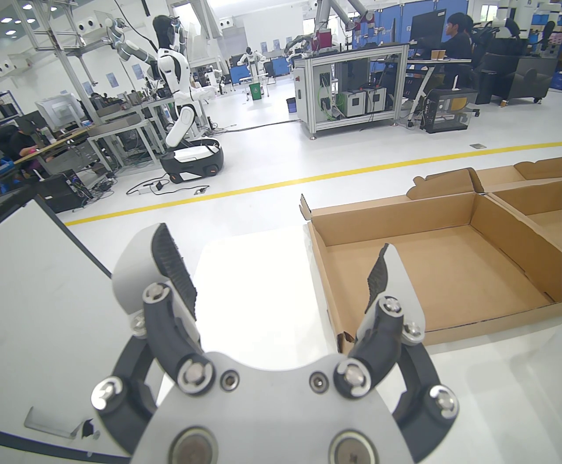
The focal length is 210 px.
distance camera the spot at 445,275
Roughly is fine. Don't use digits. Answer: Thirteen inches
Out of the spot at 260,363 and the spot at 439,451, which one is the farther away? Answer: The spot at 260,363
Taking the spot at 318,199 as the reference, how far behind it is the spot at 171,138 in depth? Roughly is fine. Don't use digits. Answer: Nineteen inches
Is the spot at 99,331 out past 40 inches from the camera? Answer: No
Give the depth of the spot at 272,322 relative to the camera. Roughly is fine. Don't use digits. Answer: Thirteen inches
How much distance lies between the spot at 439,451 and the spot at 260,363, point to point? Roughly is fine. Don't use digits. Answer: Eight inches
